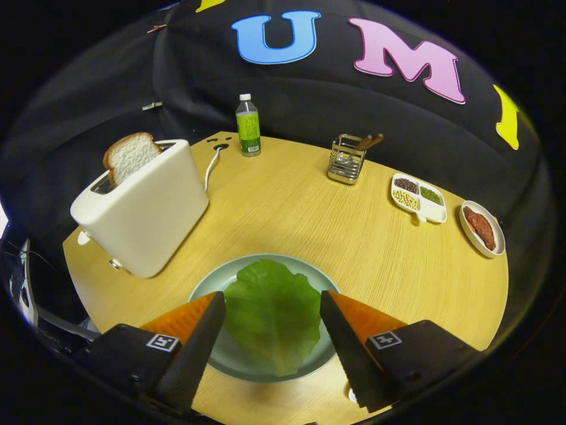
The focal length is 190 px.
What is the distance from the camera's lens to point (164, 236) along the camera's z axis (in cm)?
25.8

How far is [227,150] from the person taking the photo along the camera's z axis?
0.576 metres

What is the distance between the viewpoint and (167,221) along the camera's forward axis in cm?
26.1

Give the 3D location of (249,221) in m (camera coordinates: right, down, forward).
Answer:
(-0.061, 0.019, 0.345)

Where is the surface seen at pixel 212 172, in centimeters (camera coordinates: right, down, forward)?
(-18.4, -12.3, 47.5)

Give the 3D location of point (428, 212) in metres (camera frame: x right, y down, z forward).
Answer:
(0.316, -0.005, 0.333)

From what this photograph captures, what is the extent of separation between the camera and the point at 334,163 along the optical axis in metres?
0.425

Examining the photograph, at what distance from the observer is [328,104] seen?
489 millimetres

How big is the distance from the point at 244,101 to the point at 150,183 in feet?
1.195

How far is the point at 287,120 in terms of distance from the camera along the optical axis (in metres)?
0.594

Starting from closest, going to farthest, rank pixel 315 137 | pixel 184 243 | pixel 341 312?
1. pixel 341 312
2. pixel 184 243
3. pixel 315 137

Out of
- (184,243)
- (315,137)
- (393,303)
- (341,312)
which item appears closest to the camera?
(341,312)

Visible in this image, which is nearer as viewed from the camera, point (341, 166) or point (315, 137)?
point (341, 166)

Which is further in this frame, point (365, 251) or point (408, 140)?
point (408, 140)

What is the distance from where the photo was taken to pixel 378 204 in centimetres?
37.9

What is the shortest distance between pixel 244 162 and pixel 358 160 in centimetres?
29.7

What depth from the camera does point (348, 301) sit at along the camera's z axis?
122 millimetres

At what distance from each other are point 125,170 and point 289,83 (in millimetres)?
550

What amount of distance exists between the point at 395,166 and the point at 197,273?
2.029ft

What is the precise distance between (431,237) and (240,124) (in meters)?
0.549

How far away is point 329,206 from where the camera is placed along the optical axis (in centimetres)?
37.6

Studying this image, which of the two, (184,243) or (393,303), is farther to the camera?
(184,243)

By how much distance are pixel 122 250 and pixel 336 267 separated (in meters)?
0.311
